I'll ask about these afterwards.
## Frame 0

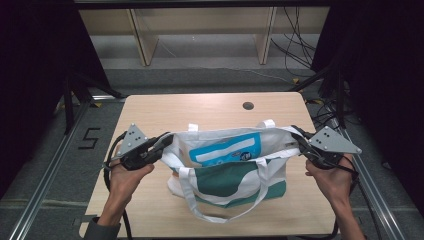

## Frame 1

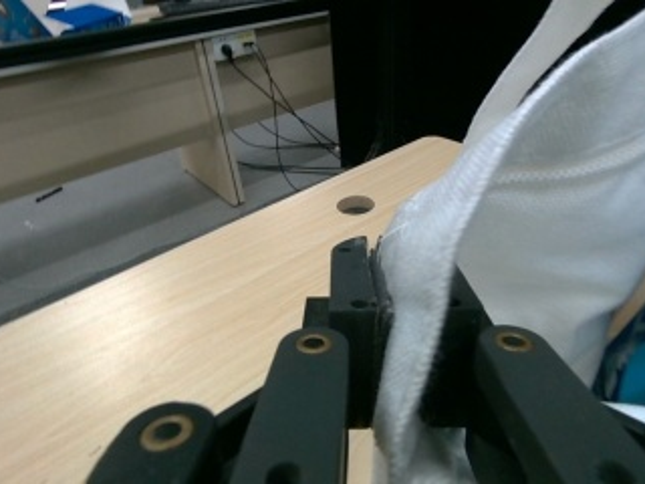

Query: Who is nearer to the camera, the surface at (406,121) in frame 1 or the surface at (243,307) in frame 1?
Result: surface at (243,307) in frame 1
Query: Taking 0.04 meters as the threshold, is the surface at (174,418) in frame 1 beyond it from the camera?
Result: Yes
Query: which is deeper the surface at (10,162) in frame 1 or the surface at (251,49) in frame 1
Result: surface at (251,49) in frame 1
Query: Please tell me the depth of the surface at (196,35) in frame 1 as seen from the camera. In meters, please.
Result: 1.26
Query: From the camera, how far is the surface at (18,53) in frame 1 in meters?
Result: 1.06
